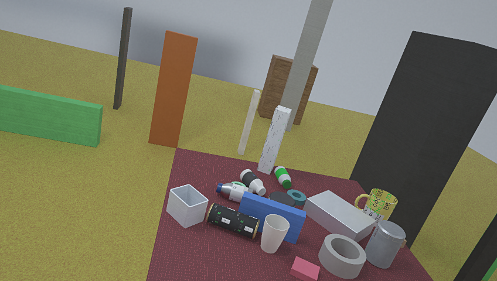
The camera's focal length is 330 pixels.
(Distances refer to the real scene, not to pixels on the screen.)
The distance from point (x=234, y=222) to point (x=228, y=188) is 15 cm.
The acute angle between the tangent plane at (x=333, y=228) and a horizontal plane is 90°.
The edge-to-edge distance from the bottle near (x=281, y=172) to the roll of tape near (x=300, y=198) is 2 cm.
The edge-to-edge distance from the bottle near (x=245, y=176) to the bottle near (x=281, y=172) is 9 cm.
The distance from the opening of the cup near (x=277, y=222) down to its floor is 8 cm.
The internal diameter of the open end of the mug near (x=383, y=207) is 8 cm.
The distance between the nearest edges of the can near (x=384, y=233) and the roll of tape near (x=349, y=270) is 4 cm.
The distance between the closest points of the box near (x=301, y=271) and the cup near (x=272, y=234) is 5 cm.
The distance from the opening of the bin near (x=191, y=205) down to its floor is 6 cm.
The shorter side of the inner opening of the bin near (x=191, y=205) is 6 cm.
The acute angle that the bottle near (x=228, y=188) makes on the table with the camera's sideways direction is 7°.
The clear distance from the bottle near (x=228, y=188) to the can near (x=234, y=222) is 9 cm.
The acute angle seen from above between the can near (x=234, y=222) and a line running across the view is 14°.
